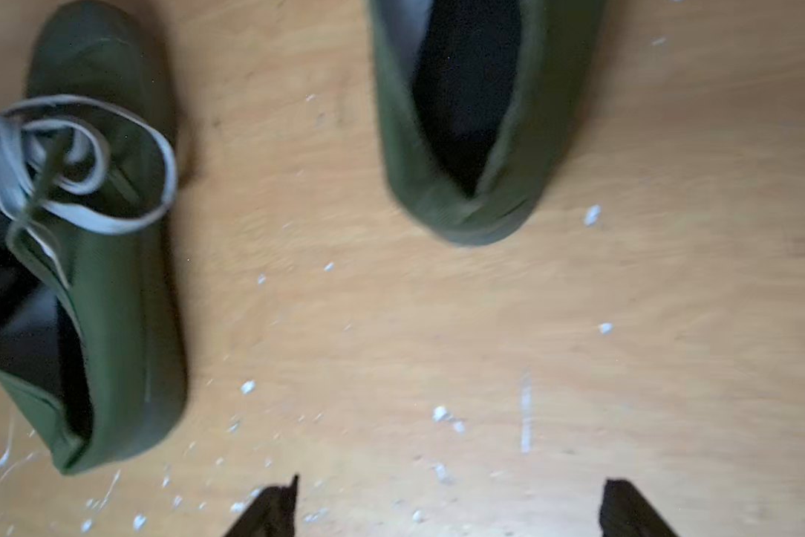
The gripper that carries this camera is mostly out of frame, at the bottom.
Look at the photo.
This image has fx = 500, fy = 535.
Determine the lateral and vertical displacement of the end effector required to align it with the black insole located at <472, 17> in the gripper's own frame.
right: 1.7 centimeters; up: 6.6 centimeters
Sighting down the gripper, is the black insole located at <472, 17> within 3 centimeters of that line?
no
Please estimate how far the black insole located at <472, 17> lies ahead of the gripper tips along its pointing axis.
17.3 centimeters
